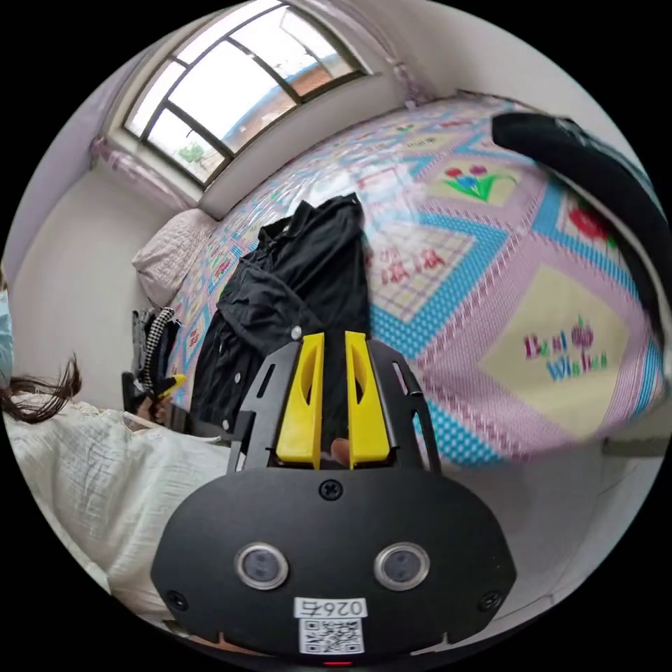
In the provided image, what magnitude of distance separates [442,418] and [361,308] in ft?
0.729

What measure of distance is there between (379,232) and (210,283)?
1023 mm

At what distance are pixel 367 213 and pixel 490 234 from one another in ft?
1.083

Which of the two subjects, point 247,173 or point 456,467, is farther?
point 247,173

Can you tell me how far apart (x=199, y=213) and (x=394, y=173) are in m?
2.518

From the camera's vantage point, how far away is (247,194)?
1.804 metres

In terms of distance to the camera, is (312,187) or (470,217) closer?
(470,217)

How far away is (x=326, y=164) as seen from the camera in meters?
0.886

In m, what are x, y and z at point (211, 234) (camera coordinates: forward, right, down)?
(1.941, -1.508, -1.300)

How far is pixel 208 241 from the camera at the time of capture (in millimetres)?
1841

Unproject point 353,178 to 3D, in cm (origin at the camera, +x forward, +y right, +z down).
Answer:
(63.3, 7.2, -64.3)

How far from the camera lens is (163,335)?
3.054ft

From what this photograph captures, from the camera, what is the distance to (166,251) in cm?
156.7

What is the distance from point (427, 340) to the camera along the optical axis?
0.281 meters

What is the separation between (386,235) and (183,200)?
2.900 m

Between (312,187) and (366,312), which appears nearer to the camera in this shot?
(366,312)

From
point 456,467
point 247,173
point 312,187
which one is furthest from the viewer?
point 247,173

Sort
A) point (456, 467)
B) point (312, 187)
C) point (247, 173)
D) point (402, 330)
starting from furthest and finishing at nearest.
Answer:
point (247, 173), point (312, 187), point (402, 330), point (456, 467)

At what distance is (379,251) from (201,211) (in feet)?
8.944

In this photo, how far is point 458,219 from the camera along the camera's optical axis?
1.068 ft

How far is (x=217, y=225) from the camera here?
202.1 centimetres

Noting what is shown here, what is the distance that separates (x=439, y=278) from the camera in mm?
305

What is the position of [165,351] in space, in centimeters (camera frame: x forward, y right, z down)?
(94.9, -103.9, 6.3)
